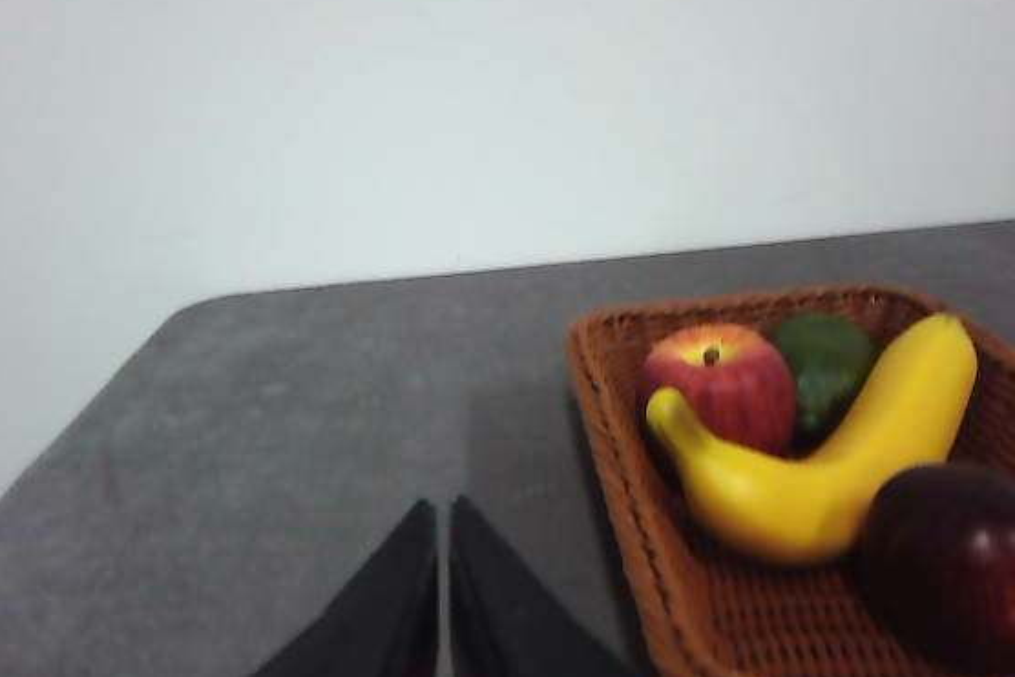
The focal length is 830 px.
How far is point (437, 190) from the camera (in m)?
0.715
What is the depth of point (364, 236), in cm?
73.1
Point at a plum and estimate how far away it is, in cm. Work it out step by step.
Pixel: (948, 564)
Endpoints: (933, 466), (933, 661)
Size in the image = 661 - 466 = 195 px
True size ~ 6.4 cm
Distance = focal length * true size / size in the image = 830 * 6.4 / 195 = 27.2 cm
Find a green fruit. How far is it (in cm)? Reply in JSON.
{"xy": [826, 362], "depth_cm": 38.9}
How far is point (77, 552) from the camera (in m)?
0.411
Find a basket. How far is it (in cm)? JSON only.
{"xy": [705, 659], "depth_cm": 22.7}
